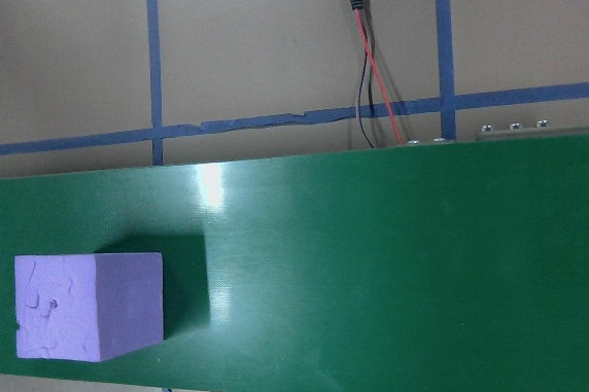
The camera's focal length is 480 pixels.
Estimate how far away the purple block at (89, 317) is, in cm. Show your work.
Actual size ≈ 6.3 cm
Edge pixels: (88, 254), (90, 362)
Size in the image = √((90 - 88)² + (362 - 254)²) = 108 px
Distance = focal length × actual size / size in the image = 480 × 6.3 / 108 = 28.0 cm
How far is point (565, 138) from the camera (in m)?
0.249
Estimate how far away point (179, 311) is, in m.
0.316
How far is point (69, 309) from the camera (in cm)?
27.9
